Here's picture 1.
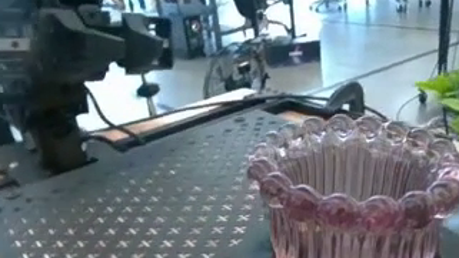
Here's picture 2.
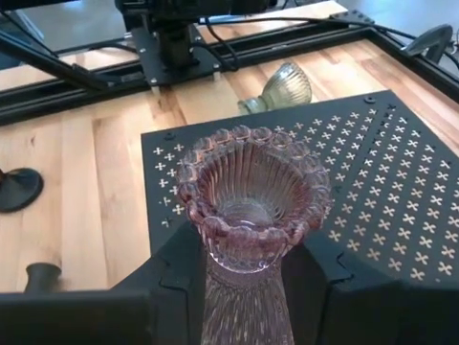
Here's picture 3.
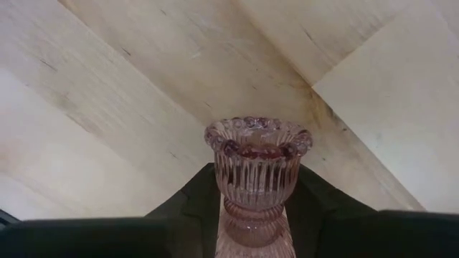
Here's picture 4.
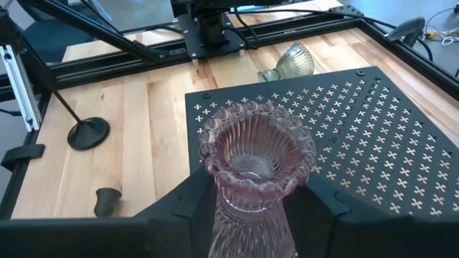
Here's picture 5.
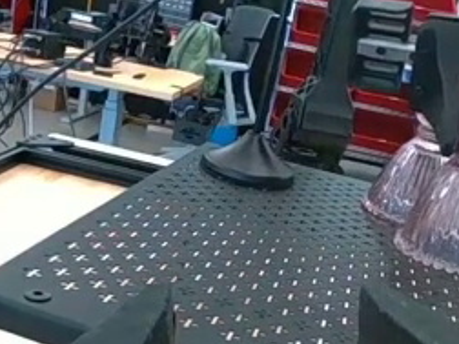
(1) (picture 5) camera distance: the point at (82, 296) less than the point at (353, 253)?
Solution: yes
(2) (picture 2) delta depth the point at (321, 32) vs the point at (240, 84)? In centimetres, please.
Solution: 9.2 cm
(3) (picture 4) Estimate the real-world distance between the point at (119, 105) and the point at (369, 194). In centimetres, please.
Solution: 42.9 cm
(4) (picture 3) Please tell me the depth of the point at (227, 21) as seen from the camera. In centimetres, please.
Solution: 8.4 cm
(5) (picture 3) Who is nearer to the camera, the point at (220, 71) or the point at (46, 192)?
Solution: the point at (220, 71)
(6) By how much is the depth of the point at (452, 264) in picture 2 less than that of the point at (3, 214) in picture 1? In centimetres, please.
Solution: 10.8 cm
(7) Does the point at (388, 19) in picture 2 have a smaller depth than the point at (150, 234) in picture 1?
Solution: no
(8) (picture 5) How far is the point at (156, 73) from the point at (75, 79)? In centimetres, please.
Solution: 47.3 cm
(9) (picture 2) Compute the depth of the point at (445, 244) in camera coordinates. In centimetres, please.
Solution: 18.5 cm
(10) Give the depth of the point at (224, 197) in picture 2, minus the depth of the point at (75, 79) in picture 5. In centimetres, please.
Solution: -196.7 cm
